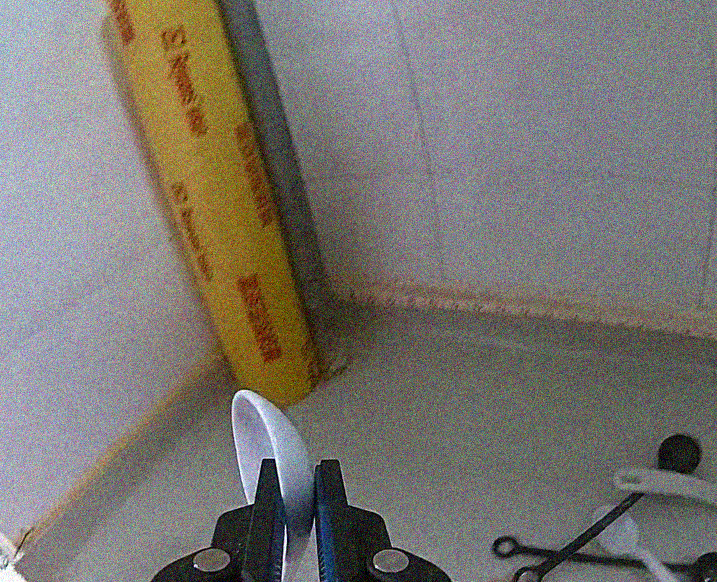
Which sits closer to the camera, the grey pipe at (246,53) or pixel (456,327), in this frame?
The grey pipe at (246,53)
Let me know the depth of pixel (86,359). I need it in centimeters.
33.2 cm
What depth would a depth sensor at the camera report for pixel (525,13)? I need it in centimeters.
33.1 cm
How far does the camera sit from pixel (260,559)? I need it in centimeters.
7.0 cm
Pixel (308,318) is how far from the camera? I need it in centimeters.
46.3 cm
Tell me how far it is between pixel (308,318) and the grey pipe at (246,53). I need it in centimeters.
26.6 cm
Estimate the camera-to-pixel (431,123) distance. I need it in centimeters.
42.4 cm
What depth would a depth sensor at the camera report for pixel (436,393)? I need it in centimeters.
44.0 cm
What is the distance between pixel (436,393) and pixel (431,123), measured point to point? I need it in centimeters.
26.6 cm
